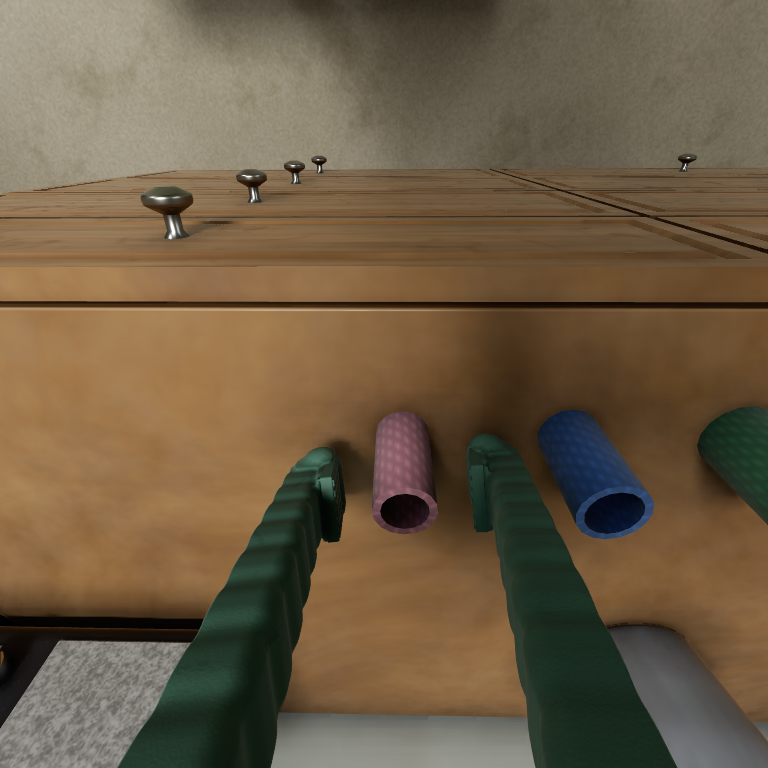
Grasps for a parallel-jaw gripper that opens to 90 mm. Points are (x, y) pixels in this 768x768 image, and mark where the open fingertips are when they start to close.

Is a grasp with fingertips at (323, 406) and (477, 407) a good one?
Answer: No

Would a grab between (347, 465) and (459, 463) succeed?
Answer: Yes

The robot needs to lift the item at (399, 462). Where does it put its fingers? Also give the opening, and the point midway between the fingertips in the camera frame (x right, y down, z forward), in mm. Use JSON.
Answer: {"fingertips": [[355, 469], [452, 467]], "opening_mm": 53, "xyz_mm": [11, 46, 224]}

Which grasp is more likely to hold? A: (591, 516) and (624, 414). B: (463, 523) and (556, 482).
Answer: A

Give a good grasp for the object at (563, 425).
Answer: [[537, 491], [642, 446]]

